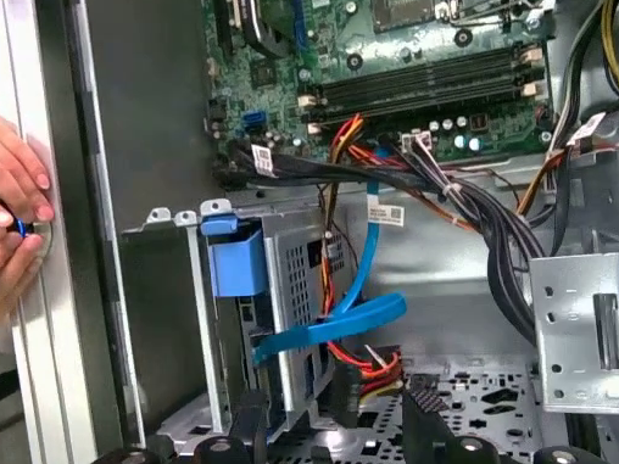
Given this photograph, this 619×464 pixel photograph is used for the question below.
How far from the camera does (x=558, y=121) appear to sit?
0.301m

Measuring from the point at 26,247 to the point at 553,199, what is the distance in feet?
1.467

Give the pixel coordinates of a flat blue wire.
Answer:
(333, 323)

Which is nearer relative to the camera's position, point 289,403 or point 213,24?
point 289,403

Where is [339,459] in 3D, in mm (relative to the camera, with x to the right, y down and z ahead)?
(15, 114, 243)

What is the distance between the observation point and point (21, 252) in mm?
450

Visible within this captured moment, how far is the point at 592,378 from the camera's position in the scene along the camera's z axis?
0.182 meters

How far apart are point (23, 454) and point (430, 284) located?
71.63 inches

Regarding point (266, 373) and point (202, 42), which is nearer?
point (266, 373)

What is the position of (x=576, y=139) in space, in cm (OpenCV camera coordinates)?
(13.0, -4.5, 23.4)

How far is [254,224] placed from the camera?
244 millimetres

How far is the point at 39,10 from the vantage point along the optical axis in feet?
0.787

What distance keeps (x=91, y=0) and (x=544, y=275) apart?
9.99 inches

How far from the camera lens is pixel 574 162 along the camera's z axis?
224 millimetres

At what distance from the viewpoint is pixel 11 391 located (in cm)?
87.9

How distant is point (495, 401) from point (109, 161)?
263 millimetres

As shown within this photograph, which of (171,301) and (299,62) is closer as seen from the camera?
(171,301)

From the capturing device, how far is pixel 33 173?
45.8cm
